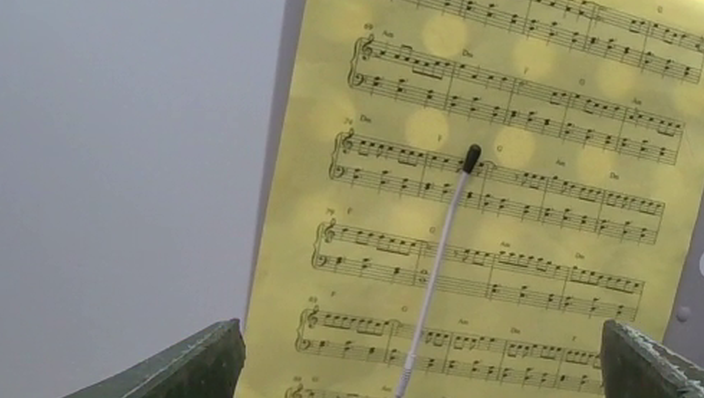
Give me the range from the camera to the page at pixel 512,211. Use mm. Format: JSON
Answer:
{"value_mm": 285}
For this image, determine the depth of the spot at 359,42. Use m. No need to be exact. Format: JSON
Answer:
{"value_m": 0.26}
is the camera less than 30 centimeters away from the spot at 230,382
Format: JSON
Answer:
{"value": true}
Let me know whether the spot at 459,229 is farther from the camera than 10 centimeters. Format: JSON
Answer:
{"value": true}
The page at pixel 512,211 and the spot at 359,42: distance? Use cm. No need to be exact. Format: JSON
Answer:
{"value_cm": 10}
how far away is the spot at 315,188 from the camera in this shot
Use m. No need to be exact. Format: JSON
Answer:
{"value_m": 0.27}
